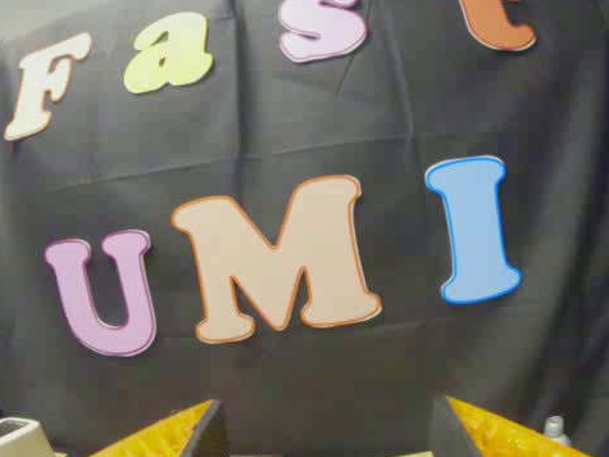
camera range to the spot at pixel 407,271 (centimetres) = 74.1
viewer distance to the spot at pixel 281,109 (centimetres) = 79.4
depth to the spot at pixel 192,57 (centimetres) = 84.3
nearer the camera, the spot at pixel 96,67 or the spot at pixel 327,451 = spot at pixel 327,451
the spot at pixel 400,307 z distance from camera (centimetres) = 73.9
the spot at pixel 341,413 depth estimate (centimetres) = 73.9
